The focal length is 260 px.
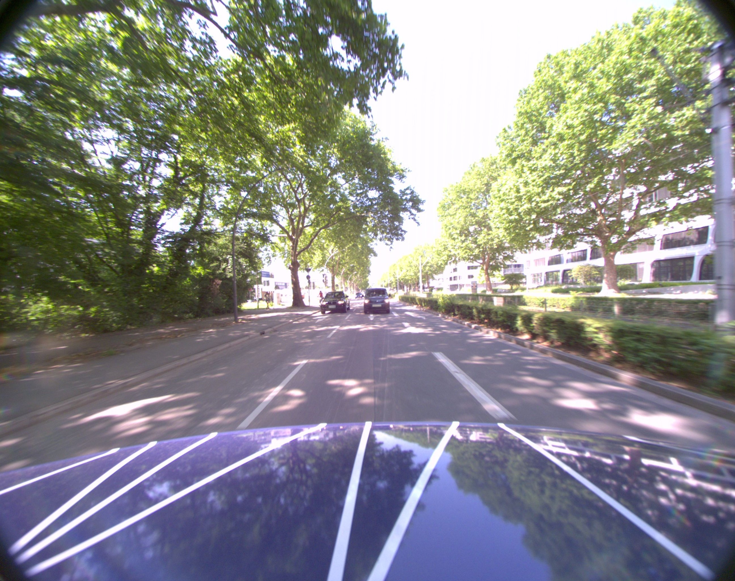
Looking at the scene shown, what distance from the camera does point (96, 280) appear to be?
11768 millimetres

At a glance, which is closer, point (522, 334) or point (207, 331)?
point (522, 334)

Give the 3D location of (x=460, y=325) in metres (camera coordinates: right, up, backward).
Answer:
(4.13, -1.46, -11.62)

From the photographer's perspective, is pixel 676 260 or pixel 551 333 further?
pixel 676 260

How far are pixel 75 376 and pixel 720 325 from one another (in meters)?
14.4

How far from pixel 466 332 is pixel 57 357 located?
12551 millimetres

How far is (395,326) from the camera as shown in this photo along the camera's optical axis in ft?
37.8

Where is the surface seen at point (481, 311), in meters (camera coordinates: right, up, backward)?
(4.65, -0.73, -10.71)

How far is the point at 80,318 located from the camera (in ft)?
30.7

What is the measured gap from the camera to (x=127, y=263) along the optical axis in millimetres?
11360

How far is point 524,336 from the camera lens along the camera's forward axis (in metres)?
7.69

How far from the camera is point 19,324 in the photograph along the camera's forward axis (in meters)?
8.18

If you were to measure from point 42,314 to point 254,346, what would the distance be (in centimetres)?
728

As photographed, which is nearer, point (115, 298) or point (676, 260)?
point (115, 298)

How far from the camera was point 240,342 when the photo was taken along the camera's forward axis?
9.15m

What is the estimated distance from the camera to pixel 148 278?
13.2 meters

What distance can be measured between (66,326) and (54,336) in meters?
0.45

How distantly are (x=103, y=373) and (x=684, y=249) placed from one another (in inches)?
2175

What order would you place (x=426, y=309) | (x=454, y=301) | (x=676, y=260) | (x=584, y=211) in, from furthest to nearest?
(x=676, y=260) > (x=584, y=211) > (x=426, y=309) > (x=454, y=301)

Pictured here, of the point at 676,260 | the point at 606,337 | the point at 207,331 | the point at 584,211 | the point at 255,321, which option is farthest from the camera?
the point at 676,260

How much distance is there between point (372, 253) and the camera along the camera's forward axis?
180ft

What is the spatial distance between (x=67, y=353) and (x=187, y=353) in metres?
3.64

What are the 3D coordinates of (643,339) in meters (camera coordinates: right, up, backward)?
(4.60, -0.77, -4.33)
